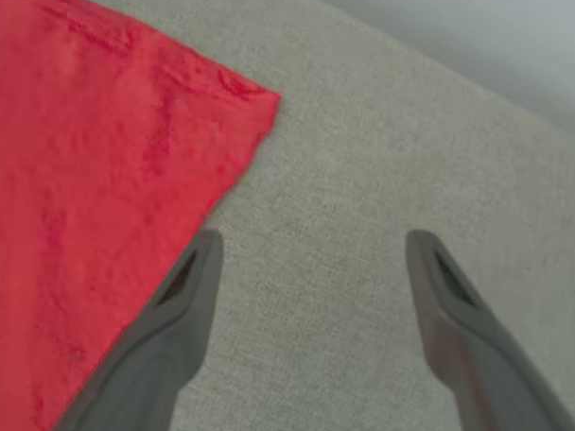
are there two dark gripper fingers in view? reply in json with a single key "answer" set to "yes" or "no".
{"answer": "yes"}
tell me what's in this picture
a red cloth lies on a grey textured surface, with two dark gripper fingers reaching in from the bottom.
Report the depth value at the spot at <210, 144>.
Approximately 26.4 cm.
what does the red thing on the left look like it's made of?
it looks like soft, plush fabric.
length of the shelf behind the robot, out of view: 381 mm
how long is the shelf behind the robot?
381 mm
